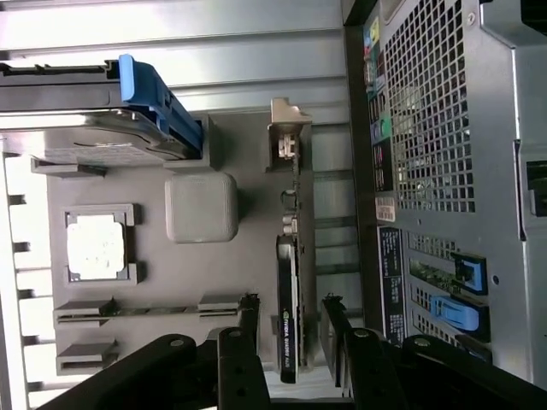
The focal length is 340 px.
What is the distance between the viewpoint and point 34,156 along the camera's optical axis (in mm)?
209

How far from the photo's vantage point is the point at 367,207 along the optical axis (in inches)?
10.52

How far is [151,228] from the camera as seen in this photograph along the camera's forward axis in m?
0.274

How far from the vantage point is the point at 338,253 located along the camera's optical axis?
0.283 metres

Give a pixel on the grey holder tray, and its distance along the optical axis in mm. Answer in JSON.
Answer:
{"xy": [223, 283], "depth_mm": 277}

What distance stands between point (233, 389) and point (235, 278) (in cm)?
20.3

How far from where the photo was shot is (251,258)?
277 millimetres

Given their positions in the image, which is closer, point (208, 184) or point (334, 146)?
point (208, 184)

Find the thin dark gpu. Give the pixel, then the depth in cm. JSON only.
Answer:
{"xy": [291, 291], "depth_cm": 20.3}

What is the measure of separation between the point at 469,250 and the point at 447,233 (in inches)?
0.73

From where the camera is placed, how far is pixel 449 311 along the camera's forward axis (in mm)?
157

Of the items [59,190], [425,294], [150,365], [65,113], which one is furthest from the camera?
[59,190]

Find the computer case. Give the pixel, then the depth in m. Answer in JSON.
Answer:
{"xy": [444, 128], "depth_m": 0.160}

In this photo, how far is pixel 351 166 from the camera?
11.03 inches

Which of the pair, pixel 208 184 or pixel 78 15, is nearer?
pixel 208 184

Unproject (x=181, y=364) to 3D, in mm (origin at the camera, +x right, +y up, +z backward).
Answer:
(-25, -43, -92)

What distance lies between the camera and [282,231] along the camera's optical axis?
10.91 inches

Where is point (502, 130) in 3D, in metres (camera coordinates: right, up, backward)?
(0.084, 0.029, -0.122)

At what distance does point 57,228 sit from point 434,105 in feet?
0.939

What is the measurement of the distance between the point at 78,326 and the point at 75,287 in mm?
31
